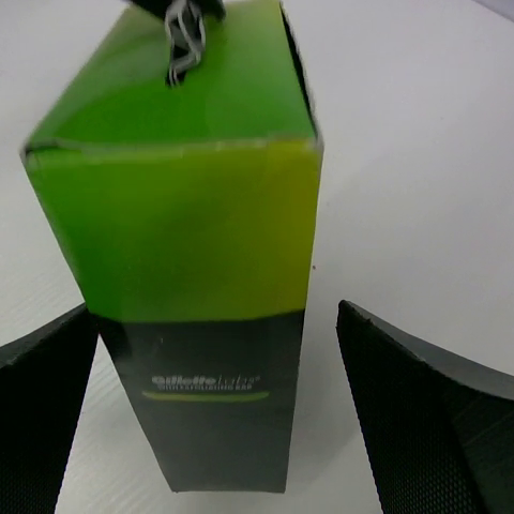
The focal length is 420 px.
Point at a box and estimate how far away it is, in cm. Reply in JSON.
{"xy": [176, 192], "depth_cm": 7.8}
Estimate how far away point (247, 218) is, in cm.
8.2
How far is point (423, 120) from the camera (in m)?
0.361
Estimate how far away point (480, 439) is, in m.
0.069
